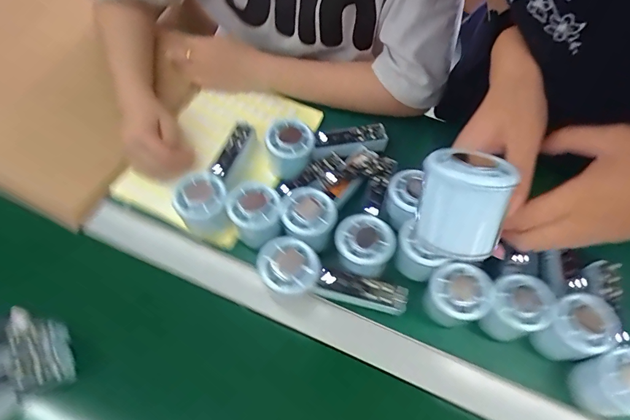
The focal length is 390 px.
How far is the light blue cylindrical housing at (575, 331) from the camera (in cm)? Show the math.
Opposite edges: (529, 336), (618, 336)
Real span ≈ 9.2 cm
Span in the image = 618 − 529 = 89 px
Depth = focal length × real span / span in the image = 390 × 9.2 / 89 = 40.3 cm
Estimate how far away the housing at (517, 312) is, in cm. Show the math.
Opposite edges: (480, 320), (552, 319)
Real span ≈ 7.6 cm
Span in the image = √((552 − 480)² + (320 − 319)²) = 72 px
Depth = focal length × real span / span in the image = 390 × 7.6 / 72 = 41.2 cm
